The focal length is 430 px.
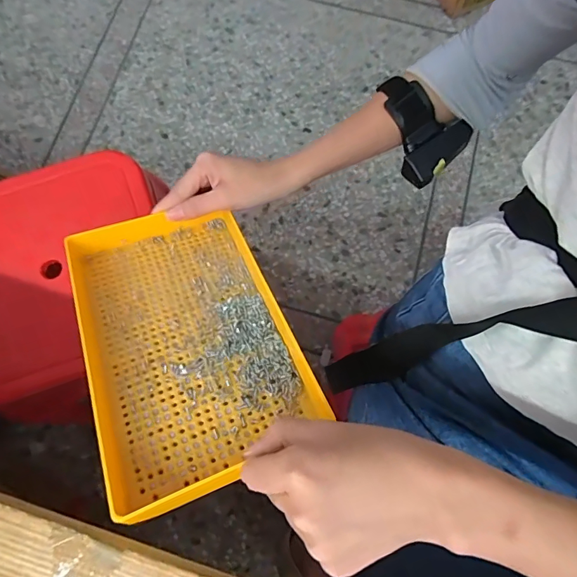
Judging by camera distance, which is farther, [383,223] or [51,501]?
[383,223]

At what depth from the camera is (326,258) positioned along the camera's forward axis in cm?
107.4

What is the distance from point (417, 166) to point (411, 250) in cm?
70.0

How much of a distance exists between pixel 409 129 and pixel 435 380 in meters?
0.23

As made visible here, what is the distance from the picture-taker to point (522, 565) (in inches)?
8.41

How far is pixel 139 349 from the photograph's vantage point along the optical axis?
0.34 meters

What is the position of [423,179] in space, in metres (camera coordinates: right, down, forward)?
(0.130, -0.104, 0.407)

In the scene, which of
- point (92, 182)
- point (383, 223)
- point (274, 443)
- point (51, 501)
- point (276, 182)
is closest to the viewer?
point (274, 443)

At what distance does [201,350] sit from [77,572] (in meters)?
0.16

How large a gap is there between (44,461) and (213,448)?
86.3 centimetres

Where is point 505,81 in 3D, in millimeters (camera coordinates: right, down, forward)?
(194, -185, 379)

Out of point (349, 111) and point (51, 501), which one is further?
point (349, 111)

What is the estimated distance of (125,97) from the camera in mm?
1206

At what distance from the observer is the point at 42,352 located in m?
0.55

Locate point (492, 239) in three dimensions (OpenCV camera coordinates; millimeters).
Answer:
(166, -40, 346)

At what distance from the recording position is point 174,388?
0.32 metres

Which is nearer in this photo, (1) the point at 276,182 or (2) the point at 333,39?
(1) the point at 276,182

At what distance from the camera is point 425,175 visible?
1.336ft

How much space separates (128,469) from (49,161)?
1.12 m

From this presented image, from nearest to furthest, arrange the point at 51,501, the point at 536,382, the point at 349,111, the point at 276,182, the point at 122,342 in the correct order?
the point at 536,382, the point at 122,342, the point at 276,182, the point at 51,501, the point at 349,111

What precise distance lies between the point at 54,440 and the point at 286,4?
1.37 meters

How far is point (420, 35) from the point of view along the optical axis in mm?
1270

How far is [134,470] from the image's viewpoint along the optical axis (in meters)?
0.29
